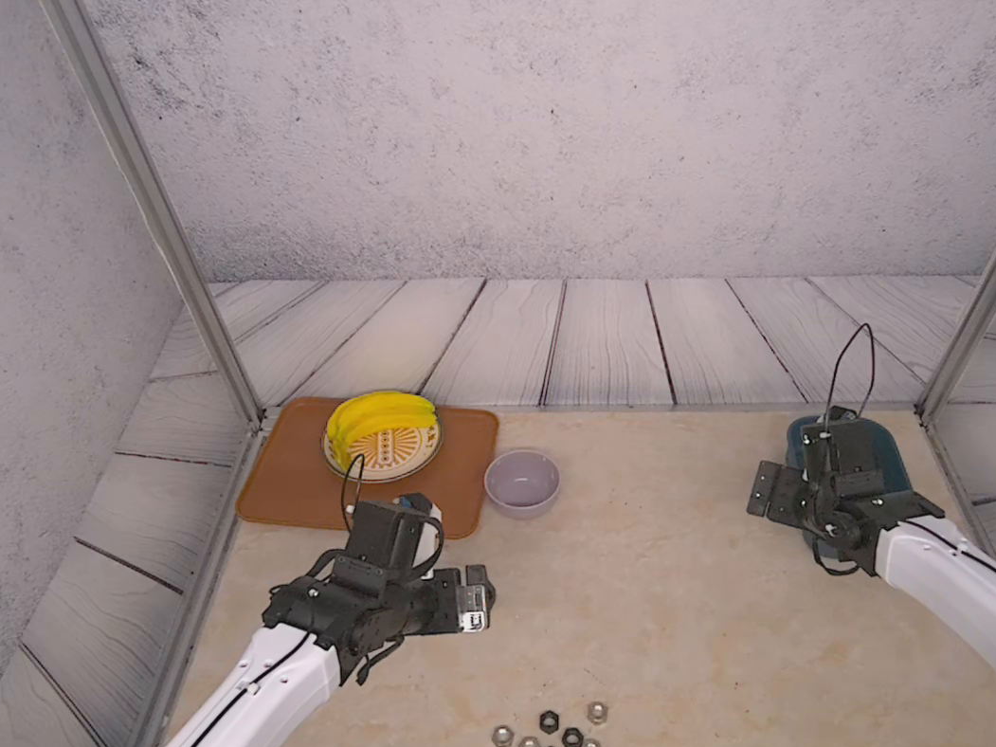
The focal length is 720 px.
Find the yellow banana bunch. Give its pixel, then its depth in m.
(352, 417), 1.151 m
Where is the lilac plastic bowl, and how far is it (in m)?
(519, 483), 1.090 m
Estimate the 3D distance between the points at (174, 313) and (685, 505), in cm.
81.2
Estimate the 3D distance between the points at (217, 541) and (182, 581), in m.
0.08
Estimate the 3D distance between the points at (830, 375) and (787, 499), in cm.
48.3
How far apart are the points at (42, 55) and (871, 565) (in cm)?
100.6
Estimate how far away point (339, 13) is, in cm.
81.3
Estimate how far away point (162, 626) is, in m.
1.00
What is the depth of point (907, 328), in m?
1.16
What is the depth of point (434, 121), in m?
0.90
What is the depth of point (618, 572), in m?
1.03
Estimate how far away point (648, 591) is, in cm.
101.2
